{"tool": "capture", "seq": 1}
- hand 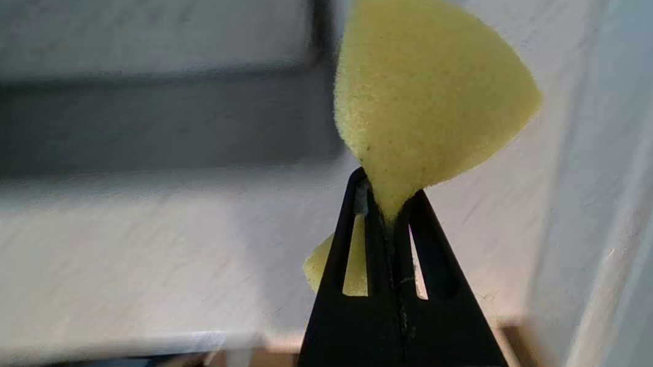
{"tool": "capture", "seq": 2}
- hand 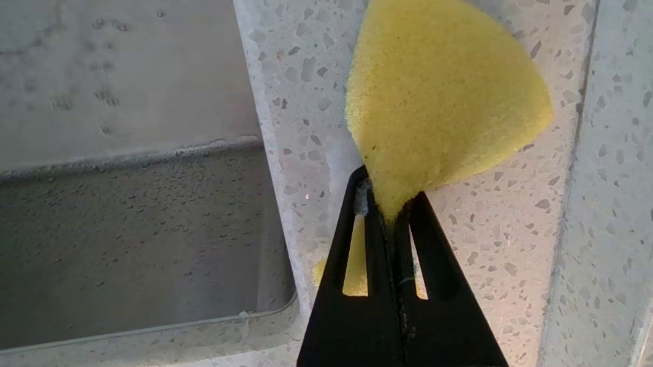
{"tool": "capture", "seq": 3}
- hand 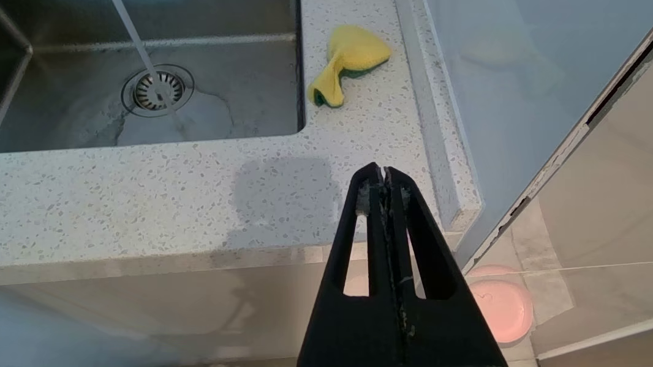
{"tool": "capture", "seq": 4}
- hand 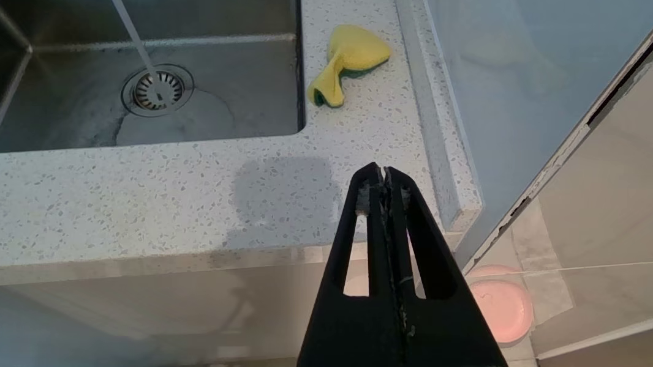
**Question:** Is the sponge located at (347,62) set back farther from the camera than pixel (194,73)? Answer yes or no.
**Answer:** No

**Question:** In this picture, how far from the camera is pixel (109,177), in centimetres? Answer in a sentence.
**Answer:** Pixel (109,177) sits about 32.5 cm away.

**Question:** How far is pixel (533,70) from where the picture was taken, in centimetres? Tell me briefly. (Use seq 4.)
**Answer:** Approximately 19.5 cm.

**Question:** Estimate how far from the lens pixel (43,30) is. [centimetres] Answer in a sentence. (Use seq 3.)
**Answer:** The camera is 67.3 cm from pixel (43,30).

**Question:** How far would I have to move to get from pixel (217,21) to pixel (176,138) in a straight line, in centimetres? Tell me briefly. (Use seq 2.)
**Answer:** About 9.9 cm.

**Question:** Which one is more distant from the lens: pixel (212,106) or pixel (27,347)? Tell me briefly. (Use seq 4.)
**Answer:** Farther: pixel (212,106)

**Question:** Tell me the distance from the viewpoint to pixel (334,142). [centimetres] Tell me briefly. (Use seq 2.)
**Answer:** 13.5 cm.

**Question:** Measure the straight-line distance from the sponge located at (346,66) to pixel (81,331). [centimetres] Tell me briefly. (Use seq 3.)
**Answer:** Roughly 39.2 cm.

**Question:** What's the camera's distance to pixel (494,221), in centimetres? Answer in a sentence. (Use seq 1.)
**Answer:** The camera is 21.4 cm from pixel (494,221).

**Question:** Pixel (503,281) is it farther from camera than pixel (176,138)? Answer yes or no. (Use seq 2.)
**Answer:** No

